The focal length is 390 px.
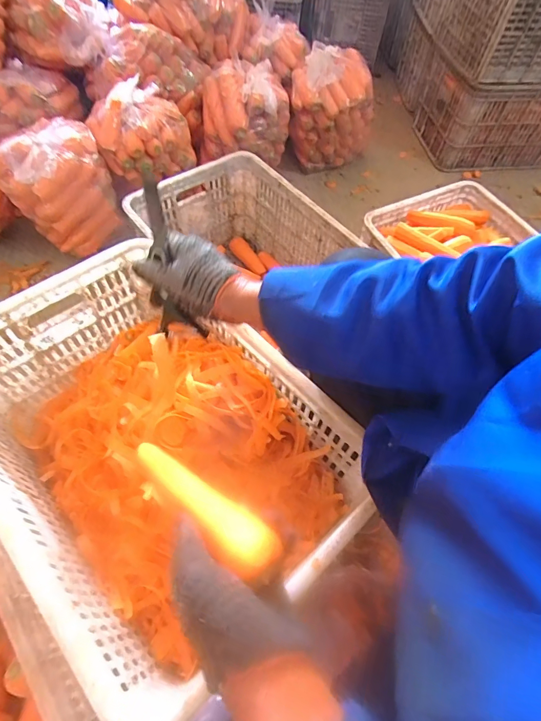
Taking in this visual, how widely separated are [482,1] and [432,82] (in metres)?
0.33

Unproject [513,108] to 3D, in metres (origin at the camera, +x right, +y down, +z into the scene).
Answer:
(0.790, -0.820, 1.267)

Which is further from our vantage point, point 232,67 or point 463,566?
point 232,67

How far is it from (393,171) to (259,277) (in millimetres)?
731

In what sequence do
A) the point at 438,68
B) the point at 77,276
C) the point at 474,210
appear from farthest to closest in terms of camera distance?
the point at 438,68 > the point at 474,210 > the point at 77,276

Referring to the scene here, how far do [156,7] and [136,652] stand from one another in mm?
1593

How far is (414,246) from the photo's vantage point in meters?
0.83

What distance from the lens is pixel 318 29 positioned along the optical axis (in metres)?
1.86

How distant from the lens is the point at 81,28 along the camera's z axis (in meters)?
1.10

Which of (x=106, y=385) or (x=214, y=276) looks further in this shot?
(x=106, y=385)

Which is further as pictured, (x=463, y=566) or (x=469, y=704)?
(x=463, y=566)

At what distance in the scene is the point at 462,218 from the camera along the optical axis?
2.979 ft

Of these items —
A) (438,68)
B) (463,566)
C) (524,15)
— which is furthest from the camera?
(438,68)

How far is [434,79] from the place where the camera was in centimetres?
142.5

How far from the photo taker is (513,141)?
137.8cm

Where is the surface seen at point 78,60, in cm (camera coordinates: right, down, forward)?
(-55.3, -86.5, 112.1)

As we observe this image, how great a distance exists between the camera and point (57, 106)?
1.15m

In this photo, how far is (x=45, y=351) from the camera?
736 mm

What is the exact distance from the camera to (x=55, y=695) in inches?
16.93

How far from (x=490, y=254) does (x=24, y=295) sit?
2.192 ft

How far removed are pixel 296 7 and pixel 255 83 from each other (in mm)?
978

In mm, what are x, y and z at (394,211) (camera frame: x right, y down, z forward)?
(282, -341, 887)

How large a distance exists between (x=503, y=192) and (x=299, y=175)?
0.76 metres
